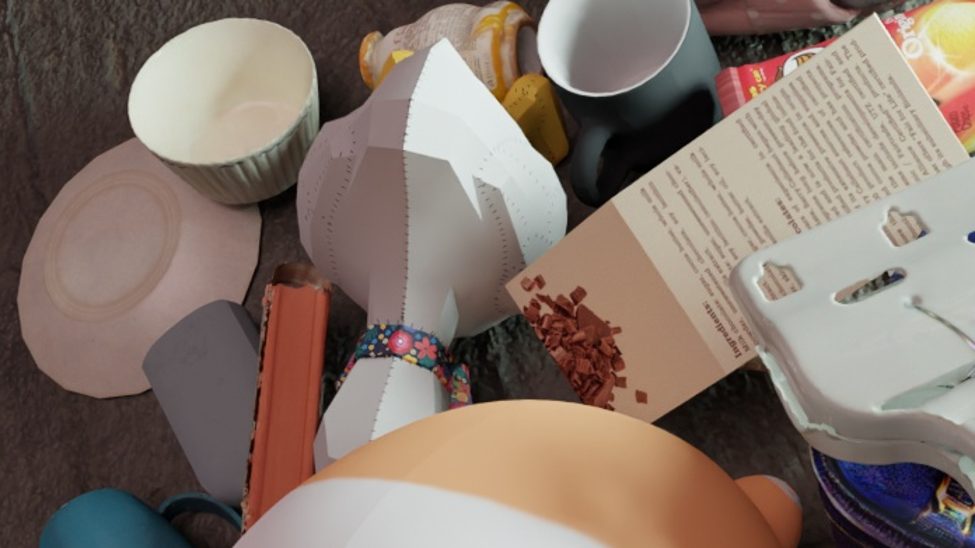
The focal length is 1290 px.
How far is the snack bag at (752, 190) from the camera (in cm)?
60.1
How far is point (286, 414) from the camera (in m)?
0.677
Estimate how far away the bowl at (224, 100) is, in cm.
79.9
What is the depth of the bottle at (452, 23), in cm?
77.2
